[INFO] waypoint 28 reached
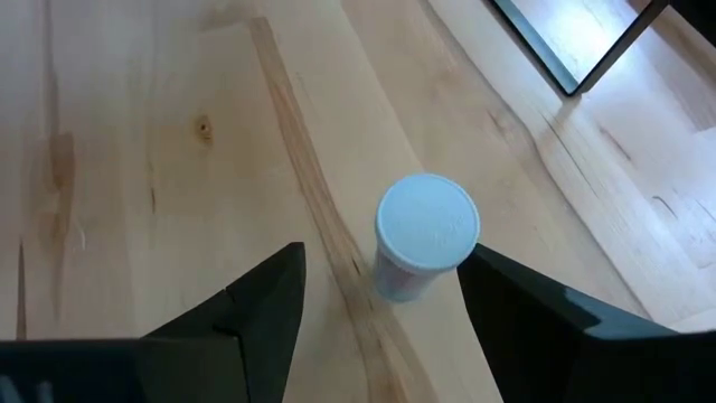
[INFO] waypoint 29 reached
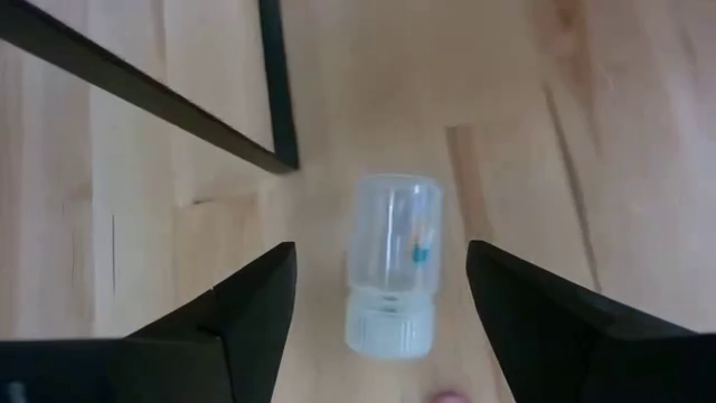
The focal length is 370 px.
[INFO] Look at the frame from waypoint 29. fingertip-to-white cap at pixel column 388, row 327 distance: 0.041 m.
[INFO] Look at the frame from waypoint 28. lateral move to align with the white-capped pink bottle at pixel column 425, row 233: Right: 0.007 m.
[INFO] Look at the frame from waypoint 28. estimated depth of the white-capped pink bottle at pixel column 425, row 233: 0.090 m.
